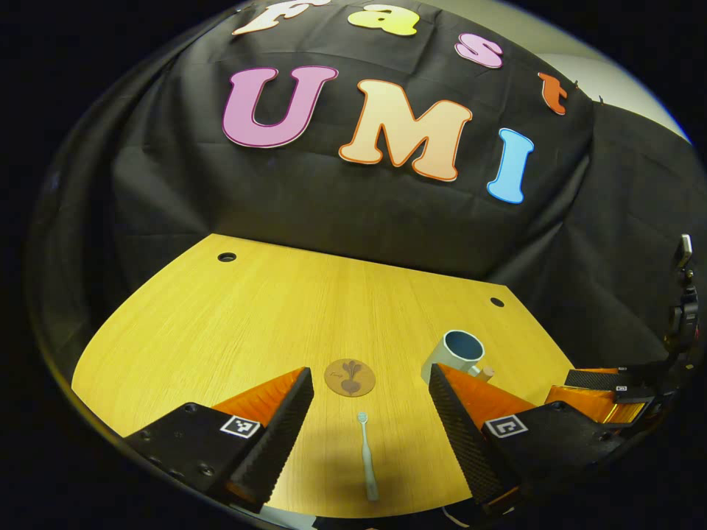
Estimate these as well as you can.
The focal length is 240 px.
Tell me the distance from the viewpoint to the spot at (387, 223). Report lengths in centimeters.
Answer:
67.1
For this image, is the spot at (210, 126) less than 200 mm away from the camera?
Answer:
No
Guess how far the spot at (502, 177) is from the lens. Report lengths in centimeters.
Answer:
56.9
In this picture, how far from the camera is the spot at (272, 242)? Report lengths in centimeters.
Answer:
70.7
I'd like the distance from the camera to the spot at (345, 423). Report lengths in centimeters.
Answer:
26.0
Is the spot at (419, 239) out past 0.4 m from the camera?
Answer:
Yes
